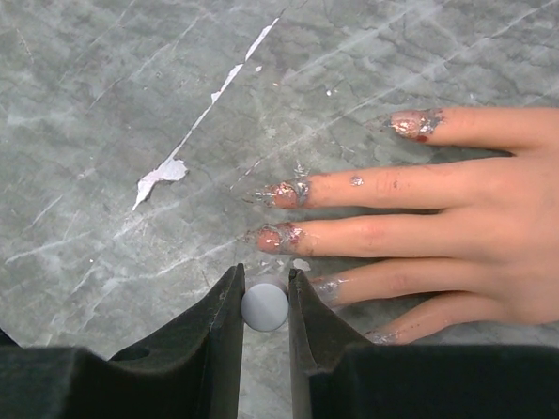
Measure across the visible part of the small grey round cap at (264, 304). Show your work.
Physical size ≈ 1.7 cm
Opposite edges: (264, 282), (264, 331)
Size in pixels = 331 - 282 = 49 px
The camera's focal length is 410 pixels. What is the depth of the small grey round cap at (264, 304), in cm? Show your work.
Distance from the camera = focal length · physical size / size in pixels = 410 · 1.7 / 49 = 14.2 cm
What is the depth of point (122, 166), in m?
0.209
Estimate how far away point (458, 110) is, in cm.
16.7
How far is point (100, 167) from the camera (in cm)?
21.1
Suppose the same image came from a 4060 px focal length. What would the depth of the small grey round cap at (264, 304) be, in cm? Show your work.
Distance from the camera = focal length · physical size / size in pixels = 4060 · 1.7 / 49 = 140.9 cm
